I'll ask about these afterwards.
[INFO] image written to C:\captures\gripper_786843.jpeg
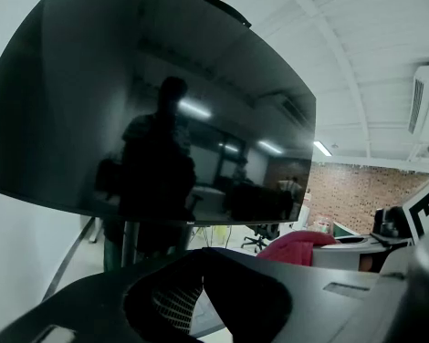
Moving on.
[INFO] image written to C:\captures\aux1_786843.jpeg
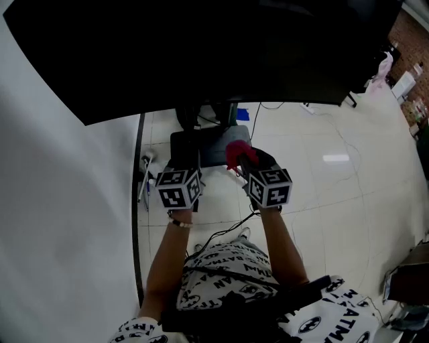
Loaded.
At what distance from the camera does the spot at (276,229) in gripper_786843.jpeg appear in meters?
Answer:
Around 2.068 meters.
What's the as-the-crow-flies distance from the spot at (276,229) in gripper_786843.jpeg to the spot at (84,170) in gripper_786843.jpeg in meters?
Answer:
Around 2.435 meters.
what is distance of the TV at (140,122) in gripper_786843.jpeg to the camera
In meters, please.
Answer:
Around 0.263 meters.
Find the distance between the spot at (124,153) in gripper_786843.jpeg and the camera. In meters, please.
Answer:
Around 0.251 meters.
